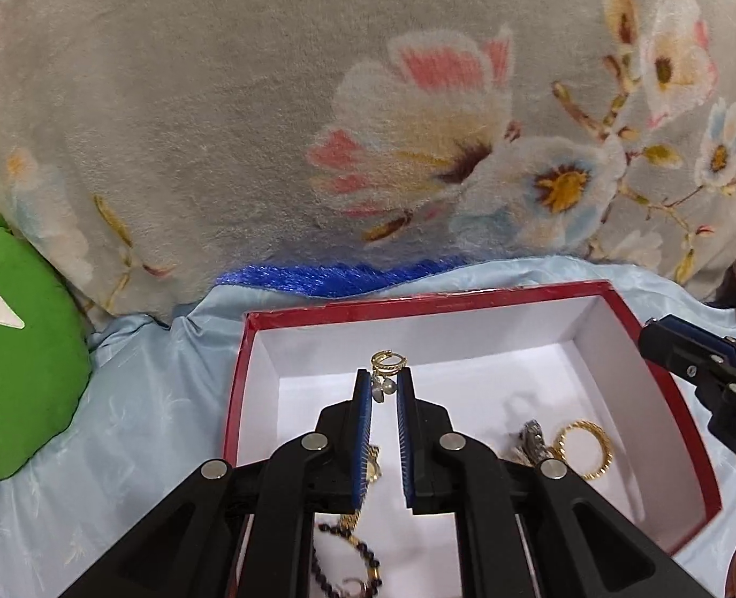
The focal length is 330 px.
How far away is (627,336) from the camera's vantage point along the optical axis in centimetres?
23.3

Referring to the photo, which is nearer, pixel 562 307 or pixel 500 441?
pixel 500 441

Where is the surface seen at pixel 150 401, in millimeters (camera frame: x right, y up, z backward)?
(-222, -105, -271)

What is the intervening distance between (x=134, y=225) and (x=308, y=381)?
240 millimetres

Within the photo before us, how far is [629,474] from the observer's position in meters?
0.200

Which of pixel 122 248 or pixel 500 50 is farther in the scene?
pixel 122 248

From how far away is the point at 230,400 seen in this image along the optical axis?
187 mm

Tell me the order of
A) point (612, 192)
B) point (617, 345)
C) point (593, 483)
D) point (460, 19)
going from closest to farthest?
point (460, 19) < point (593, 483) < point (617, 345) < point (612, 192)

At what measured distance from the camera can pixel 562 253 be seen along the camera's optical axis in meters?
0.378

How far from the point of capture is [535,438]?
0.234m

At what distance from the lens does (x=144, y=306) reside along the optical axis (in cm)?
35.5

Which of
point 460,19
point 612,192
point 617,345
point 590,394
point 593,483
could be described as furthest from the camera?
point 612,192

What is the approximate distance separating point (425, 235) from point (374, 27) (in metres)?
0.219

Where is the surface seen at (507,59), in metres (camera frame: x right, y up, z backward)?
(0.109, 0.191, -0.195)

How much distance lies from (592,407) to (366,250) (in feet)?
0.946

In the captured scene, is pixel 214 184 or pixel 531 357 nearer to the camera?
pixel 214 184

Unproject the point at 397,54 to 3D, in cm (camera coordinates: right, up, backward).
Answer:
(2.0, 18.0, -19.4)

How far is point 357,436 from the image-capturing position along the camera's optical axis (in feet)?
0.283

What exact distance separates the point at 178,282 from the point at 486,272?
338 mm

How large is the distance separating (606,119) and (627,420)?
0.966 feet

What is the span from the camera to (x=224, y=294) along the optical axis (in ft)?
1.048

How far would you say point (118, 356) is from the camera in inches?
12.75

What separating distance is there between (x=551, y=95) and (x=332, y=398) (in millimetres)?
339
